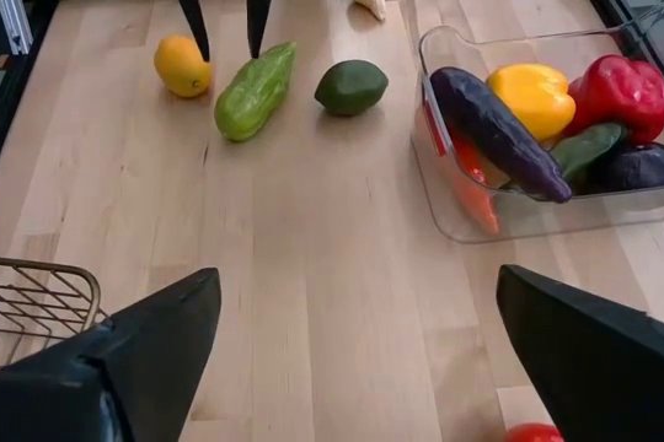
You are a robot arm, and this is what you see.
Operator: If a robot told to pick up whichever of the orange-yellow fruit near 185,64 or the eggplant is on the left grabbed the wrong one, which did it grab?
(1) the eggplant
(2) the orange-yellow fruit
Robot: (1) the eggplant
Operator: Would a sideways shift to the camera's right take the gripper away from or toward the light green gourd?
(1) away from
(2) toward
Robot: (1) away from
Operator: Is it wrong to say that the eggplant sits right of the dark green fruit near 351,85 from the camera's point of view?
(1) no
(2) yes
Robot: (1) no
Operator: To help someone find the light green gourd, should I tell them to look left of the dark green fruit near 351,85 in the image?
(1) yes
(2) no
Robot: (1) yes
